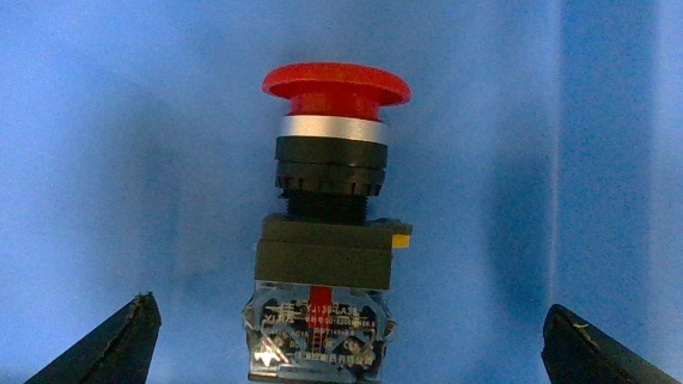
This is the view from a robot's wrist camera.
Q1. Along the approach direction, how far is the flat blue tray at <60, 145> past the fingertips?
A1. Still 5.7cm.

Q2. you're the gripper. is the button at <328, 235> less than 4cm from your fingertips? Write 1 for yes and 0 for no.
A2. 1

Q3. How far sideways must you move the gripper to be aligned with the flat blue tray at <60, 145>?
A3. Maybe 8.2cm left.

